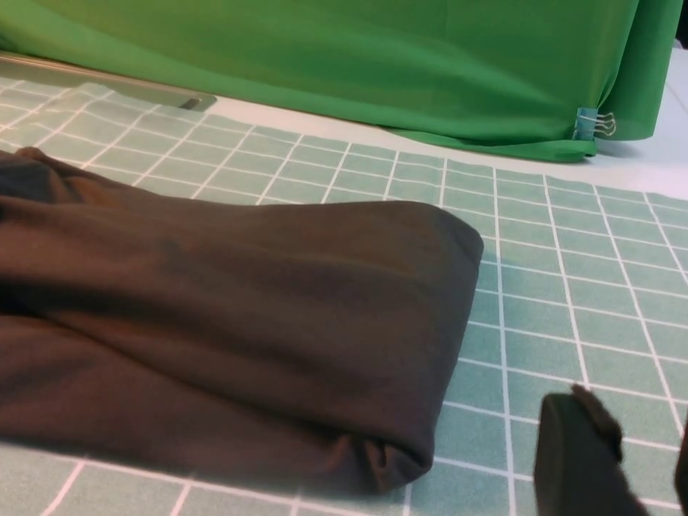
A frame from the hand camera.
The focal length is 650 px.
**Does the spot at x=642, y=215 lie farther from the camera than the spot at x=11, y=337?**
yes

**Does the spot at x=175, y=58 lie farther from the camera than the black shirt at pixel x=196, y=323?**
yes

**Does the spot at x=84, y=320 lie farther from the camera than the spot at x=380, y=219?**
no

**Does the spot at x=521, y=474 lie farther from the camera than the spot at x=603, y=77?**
no

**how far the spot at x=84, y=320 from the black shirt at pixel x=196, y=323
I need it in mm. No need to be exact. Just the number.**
56

